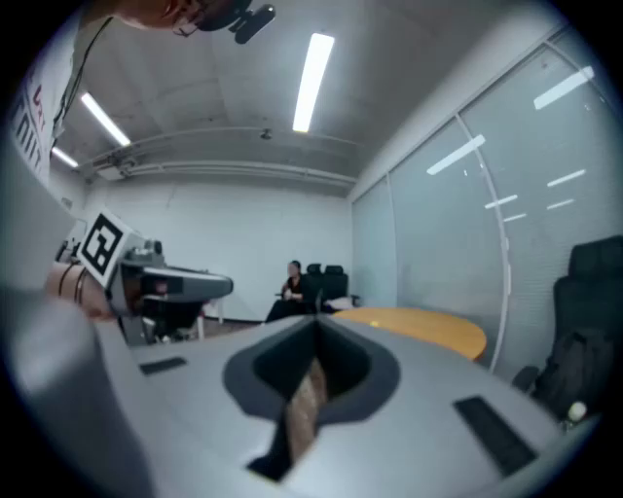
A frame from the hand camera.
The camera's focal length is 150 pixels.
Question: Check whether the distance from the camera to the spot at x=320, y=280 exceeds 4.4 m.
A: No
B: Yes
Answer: A: No

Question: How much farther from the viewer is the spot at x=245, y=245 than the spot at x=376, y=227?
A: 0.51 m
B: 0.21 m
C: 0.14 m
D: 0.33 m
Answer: A: 0.51 m

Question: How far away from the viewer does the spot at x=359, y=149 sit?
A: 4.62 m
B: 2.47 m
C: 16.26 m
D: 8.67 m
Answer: B: 2.47 m

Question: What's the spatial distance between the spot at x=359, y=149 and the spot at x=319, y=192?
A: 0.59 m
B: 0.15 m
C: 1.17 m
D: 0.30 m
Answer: C: 1.17 m

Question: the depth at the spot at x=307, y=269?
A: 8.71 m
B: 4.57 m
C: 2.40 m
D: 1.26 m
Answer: C: 2.40 m

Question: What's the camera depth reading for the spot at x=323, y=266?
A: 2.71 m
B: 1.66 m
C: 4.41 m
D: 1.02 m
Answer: A: 2.71 m

